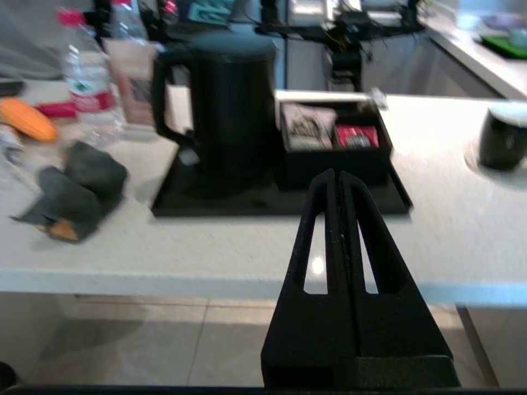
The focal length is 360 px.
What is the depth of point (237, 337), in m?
1.157
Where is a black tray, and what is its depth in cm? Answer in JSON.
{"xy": [194, 195], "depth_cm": 51.4}
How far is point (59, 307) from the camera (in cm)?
116.6
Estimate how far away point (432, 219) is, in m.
0.511
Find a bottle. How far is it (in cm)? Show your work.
Position in the image: (84, 63)
Edge pixels: (67, 81), (108, 71)
Span in the image = sqrt((108 - 67)**2 + (81 - 71)**2) = 42 px
Actual span ~ 6.3 cm
Depth = focal length * actual span / span in the image = 360 * 6.3 / 42 = 54.0 cm
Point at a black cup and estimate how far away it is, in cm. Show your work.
Position in the image: (516, 122)
Edge pixels: (519, 103), (519, 163)
Span in the image = 163 - 103 = 60 px
Actual span ~ 10.1 cm
Depth = focal length * actual span / span in the image = 360 * 10.1 / 60 = 60.6 cm
